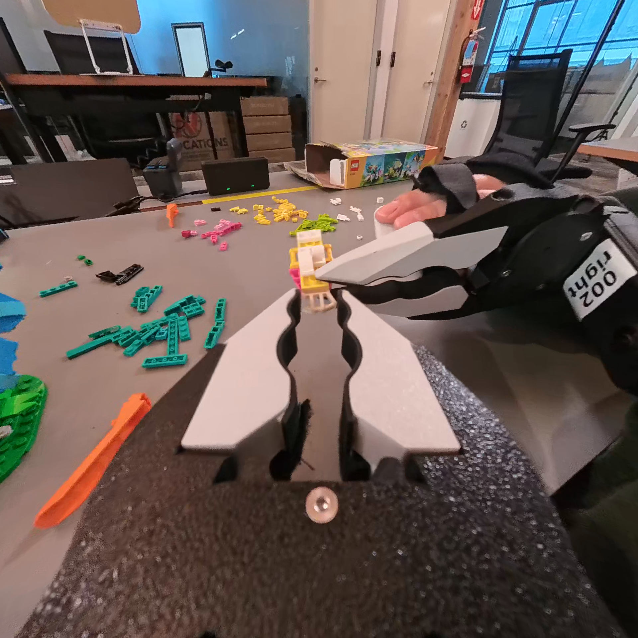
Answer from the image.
### Please identify which of the grey table near <241, 276> and the orange brick separator near <93, 459> is nearest the camera.
orange brick separator

### Please identify which of the spot at pixel <19, 543> and the green build near <20, 421> is nearest the camera.
spot at pixel <19, 543>

### Please identify which of the open lego box near <372, 165> and the spot at pixel <305, 386> is nearest the camera.
spot at pixel <305, 386>

### Please identify which of the spot at pixel <162, 35> and the spot at pixel <13, 8> is nearest the camera.
spot at pixel <13, 8>

### Please identify which of the spot at pixel <460, 141> and the spot at pixel <52, 319> is nearest the camera.
spot at pixel <52, 319>

